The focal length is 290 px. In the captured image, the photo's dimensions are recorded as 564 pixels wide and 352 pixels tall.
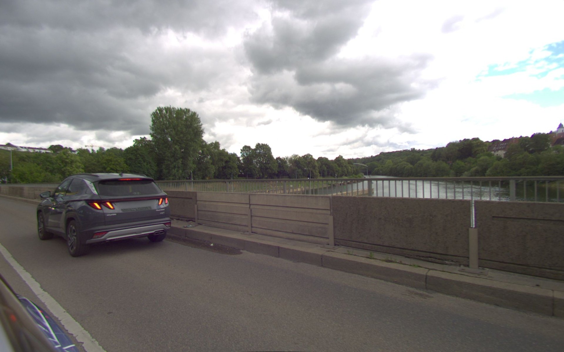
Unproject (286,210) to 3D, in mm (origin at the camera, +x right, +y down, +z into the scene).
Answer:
(181, 682, 5826)

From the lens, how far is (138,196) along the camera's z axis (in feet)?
16.6

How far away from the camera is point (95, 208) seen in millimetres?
4931

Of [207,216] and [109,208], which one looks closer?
[109,208]

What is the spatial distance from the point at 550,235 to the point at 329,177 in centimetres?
410

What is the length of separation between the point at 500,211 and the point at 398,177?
2344mm

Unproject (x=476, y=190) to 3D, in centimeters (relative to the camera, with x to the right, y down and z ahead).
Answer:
(344, 26, 509)

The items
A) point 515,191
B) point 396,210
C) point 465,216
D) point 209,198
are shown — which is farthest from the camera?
point 209,198

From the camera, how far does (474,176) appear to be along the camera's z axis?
5056 mm

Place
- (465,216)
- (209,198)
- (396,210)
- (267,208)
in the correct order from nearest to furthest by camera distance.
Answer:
(465,216) → (396,210) → (267,208) → (209,198)

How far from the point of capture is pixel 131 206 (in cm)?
498

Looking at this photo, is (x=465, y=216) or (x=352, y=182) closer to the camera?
(x=465, y=216)

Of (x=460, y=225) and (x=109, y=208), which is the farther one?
(x=109, y=208)

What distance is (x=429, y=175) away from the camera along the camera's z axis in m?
5.56

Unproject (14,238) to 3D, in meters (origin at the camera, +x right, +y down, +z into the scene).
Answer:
(-6.79, 1.59, 7.55)

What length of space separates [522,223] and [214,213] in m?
5.94

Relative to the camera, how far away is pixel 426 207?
4142 millimetres

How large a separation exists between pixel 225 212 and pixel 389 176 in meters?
3.83

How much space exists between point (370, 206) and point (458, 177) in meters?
1.85

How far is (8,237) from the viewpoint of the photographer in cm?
772

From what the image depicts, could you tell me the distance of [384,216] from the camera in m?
4.55

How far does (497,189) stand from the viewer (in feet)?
16.3

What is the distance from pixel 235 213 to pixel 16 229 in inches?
289
